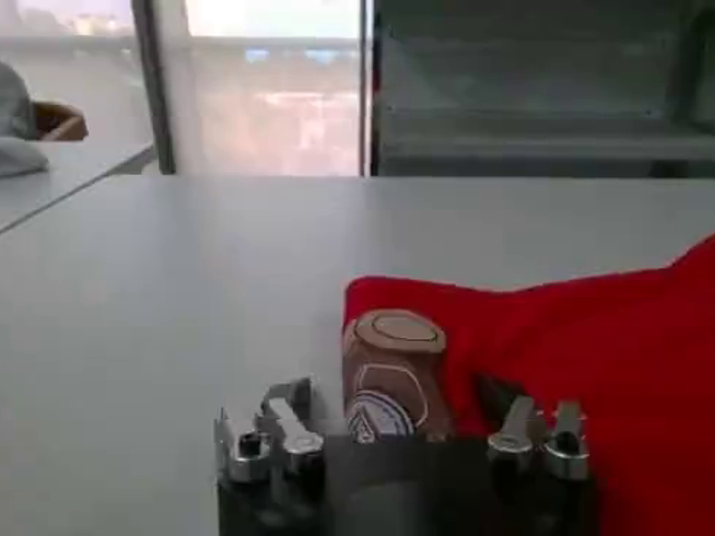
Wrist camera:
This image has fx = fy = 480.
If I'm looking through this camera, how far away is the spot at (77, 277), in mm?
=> 338 mm
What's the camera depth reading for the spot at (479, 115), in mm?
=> 1342 mm
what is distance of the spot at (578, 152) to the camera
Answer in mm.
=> 1113 mm
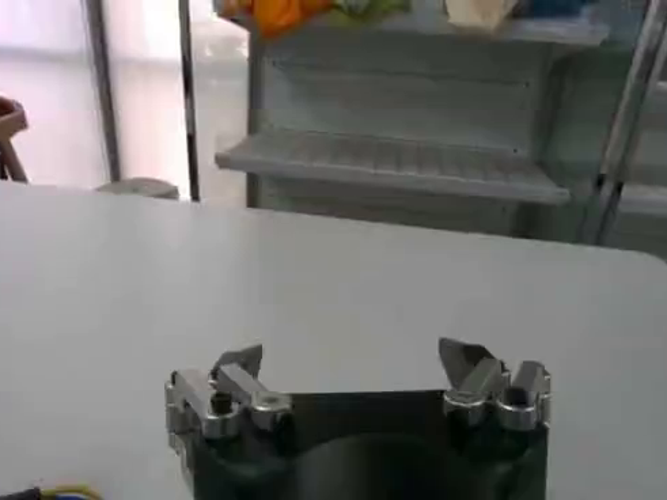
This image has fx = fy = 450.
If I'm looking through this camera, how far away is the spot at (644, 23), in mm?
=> 845 mm
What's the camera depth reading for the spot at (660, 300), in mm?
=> 466 mm
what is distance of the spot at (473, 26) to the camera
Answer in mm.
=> 965 mm
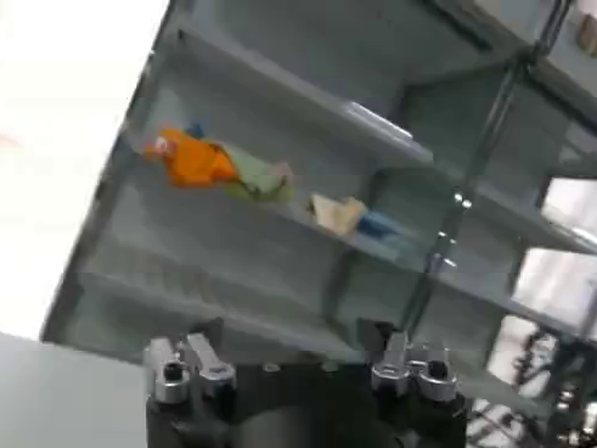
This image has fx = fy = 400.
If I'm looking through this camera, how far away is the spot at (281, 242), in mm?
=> 1558 mm
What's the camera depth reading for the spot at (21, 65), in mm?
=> 1357 mm
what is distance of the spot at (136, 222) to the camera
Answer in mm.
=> 1358 mm
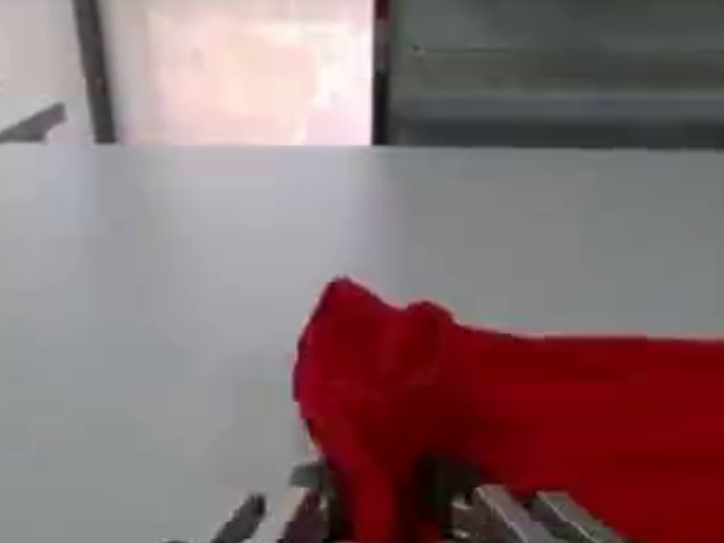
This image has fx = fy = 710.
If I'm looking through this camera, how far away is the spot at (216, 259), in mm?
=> 389 mm
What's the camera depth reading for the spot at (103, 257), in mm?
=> 392 mm
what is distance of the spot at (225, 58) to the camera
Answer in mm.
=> 1680 mm
